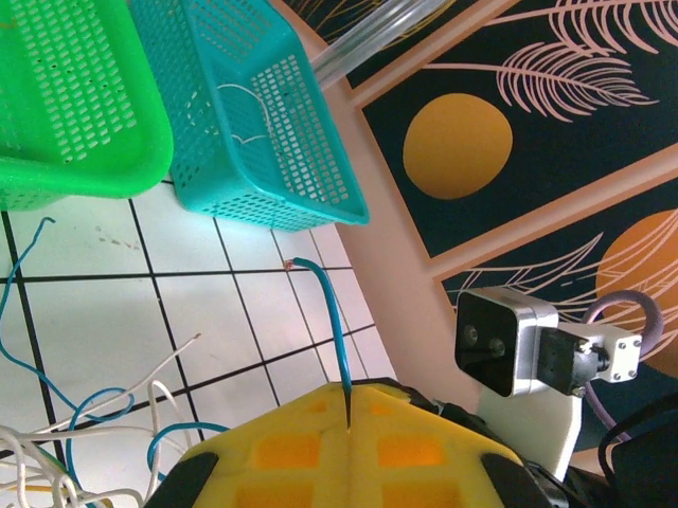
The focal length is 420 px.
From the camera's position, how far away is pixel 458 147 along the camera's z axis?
0.698m

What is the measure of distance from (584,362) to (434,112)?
2.066ft

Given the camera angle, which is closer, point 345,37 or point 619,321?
point 619,321

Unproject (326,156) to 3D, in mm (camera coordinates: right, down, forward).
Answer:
(-14, -140, 586)

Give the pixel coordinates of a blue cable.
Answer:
(334, 318)

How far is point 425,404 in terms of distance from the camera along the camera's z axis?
21.0cm

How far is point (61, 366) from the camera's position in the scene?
264 millimetres

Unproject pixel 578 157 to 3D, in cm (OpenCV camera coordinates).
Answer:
(35.8, -14.7, 61.5)

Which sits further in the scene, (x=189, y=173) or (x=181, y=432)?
(x=189, y=173)

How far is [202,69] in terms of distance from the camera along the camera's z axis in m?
0.359

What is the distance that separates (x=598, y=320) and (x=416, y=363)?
0.282 meters

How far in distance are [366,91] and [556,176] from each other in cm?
36.5

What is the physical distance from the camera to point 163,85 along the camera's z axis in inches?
16.82

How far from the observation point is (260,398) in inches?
15.64

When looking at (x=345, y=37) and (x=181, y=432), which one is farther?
(x=345, y=37)

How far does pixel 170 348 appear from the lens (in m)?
0.338

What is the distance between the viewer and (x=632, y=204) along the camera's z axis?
1.912 feet

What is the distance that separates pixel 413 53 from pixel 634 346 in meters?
0.690
